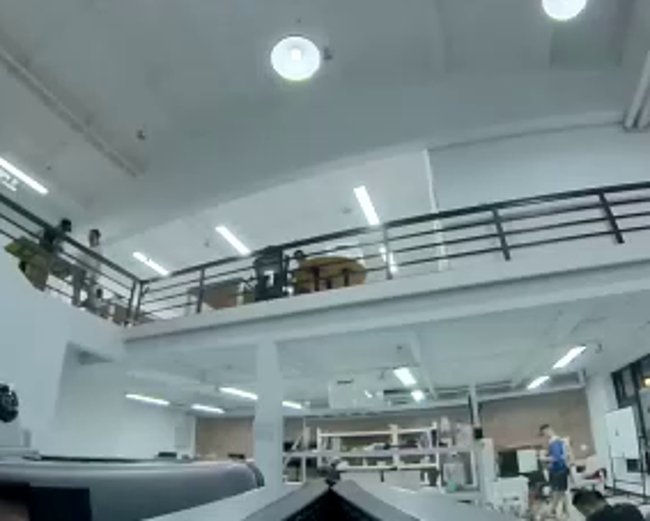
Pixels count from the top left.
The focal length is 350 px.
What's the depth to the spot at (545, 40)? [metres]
The distance from the camera to the spot at (545, 40) is 3.95 m.

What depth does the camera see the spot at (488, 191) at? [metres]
The spot at (488, 191) is at a depth of 4.06 m.

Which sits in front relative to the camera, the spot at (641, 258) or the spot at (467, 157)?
Between the spot at (641, 258) and the spot at (467, 157), the one that comes first in depth is the spot at (641, 258).

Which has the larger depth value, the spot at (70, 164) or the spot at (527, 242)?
Of the spot at (70, 164) and the spot at (527, 242), the one with the larger depth is the spot at (70, 164).

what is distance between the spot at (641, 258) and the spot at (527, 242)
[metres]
distance from the spot at (641, 258) to the spot at (527, 242) is roughly 1.19 m

